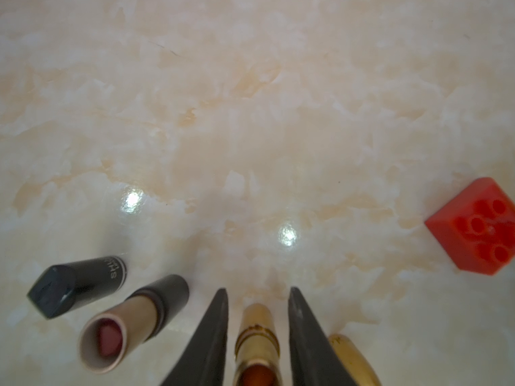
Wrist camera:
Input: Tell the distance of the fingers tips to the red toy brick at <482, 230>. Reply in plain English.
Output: It's 12.4 centimetres.
